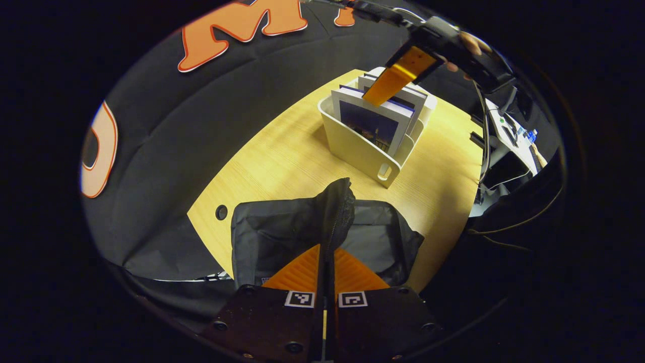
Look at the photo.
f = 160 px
1. Depth estimate for the surface at (395, 170), please.
It's 322mm away.
2. the surface at (397, 152) further than 300mm from cam
yep
3. How far is the surface at (215, 257) from me, looking through this camera?
I'd estimate 396mm.
4. Tell me the distance from the viewpoint to the surface at (415, 237).
336mm from the camera.
5. Depth reading at the surface at (233, 164)?
525mm.
6. What's the distance between the surface at (233, 164) and the surface at (270, 231)?
They're about 344mm apart.
7. distance from camera to the surface at (270, 231)?
The depth is 341mm.
8. How far is the surface at (425, 216) from me, looking through this camera?
Roughly 372mm.
